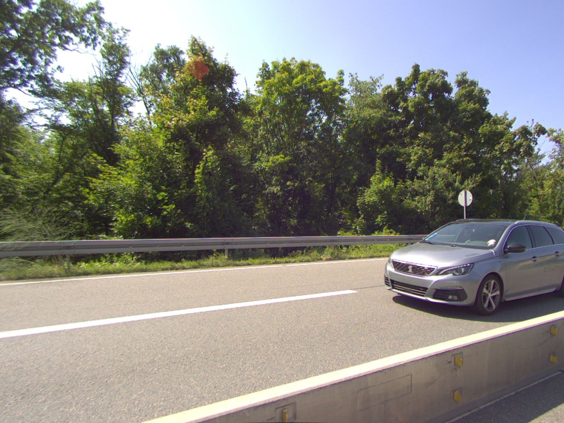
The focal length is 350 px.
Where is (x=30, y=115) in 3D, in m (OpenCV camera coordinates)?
(-15.14, -5.54, 21.21)

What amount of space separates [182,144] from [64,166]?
11.4 m

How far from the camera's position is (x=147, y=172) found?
13599 mm

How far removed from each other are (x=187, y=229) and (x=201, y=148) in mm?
3508

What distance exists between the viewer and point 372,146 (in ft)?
87.8

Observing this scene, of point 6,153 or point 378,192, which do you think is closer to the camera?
point 378,192

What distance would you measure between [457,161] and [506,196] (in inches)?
281

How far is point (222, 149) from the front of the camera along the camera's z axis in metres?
14.7

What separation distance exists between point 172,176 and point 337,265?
7642mm

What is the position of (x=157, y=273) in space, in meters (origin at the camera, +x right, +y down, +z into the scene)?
(-2.93, 1.39, 8.17)

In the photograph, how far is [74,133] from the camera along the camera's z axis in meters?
23.9

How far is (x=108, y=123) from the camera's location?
20946 millimetres

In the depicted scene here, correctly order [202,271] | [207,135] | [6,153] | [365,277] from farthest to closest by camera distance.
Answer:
[6,153] > [207,135] > [202,271] > [365,277]

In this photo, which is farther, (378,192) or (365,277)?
(378,192)

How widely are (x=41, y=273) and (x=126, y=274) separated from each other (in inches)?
70.1

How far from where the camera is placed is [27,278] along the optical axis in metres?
7.41

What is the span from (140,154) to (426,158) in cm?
1724

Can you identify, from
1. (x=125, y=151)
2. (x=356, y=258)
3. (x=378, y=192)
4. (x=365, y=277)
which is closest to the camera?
(x=365, y=277)

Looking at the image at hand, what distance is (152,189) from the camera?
13378mm

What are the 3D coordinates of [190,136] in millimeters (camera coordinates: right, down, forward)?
(-3846, -3027, 14663)

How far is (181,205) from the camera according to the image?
44.9ft

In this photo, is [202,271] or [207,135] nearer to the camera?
[202,271]

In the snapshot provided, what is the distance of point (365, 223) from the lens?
21414 millimetres
